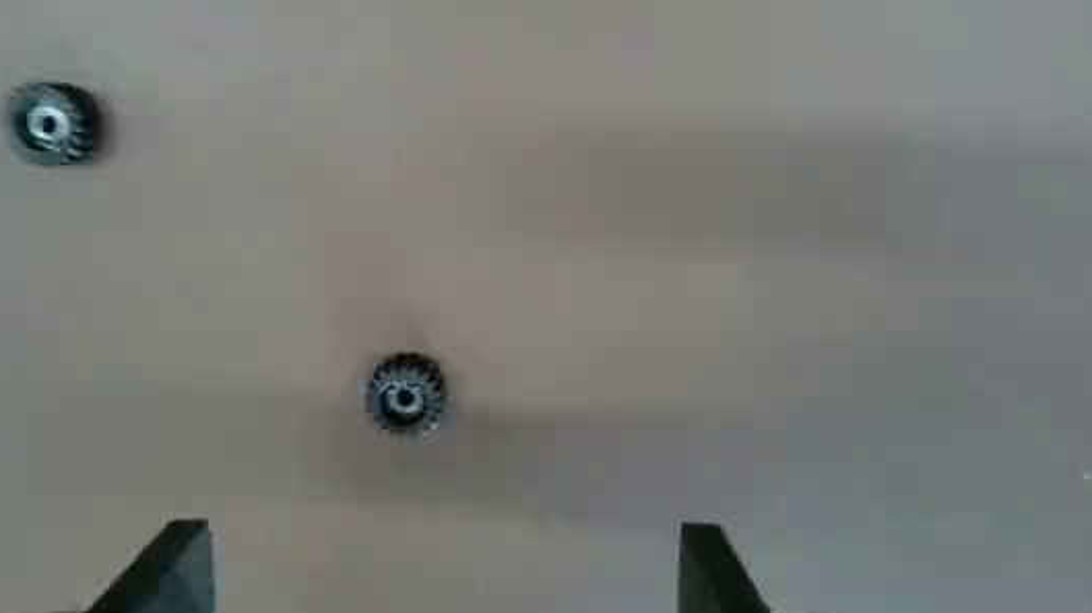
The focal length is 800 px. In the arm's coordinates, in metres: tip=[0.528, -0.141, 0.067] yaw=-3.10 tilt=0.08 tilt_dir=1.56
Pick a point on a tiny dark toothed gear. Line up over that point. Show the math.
Tiny dark toothed gear: pixel (409, 389)
Where the gripper would land: (468, 404)
Gap right in the picture ~ -0.016 m
Gap up in the picture ~ 0.008 m
Picture right, in the arm's axes = (cos(yaw), sin(yaw)) = (cos(-3.10), sin(-3.10)) = (-0.999, -0.042)
Picture up, in the arm's axes = (-sin(yaw), cos(yaw)) = (0.042, -0.999)
Move = gap right * picture right + gap up * picture up = -0.016 * (-0.999, -0.042) + 0.008 * (0.042, -0.999) = (0.016, -0.007) m
Target = tip + move = (0.528, -0.141) + (0.016, -0.007) = (0.544, -0.148) m
Distance to move = sqrt(0.016**2 + (-0.007)**2) = 0.017 m
Lined up before the move (within 0.02 m)? 0.017 < 0.02, so yes
